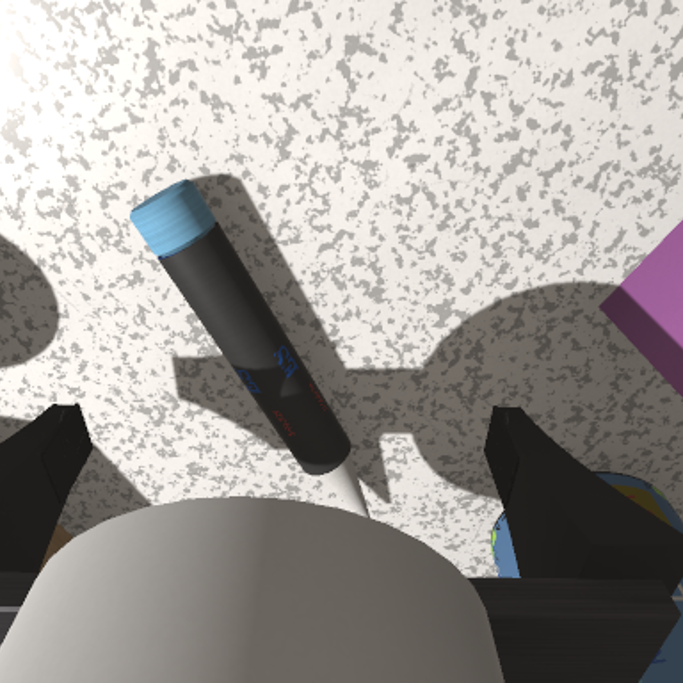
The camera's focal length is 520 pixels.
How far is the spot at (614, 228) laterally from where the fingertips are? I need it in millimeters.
72 millimeters to the right

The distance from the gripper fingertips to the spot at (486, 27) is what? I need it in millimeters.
88 millimeters

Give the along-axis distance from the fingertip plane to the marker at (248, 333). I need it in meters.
0.009 meters

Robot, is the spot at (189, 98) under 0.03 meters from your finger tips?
no

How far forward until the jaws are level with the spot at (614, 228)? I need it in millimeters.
22 millimeters

